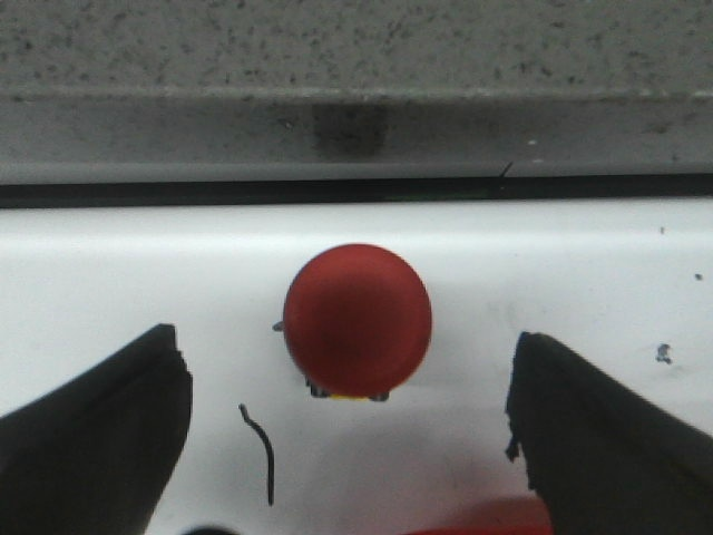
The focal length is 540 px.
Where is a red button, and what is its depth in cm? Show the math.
Location: (357, 321)
Edges: (319, 255), (396, 387)
Size in the image = sqrt((396 - 319)^2 + (387 - 255)^2) = 153 px
True size: about 3.9 cm
Distance from the camera = focal length * true size / size in the image = 540 * 3.9 / 153 = 13.8 cm
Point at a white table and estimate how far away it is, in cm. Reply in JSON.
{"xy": [113, 269], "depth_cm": 21.5}
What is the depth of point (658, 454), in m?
0.070
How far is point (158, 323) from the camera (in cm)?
20.9
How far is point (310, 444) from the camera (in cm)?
19.6
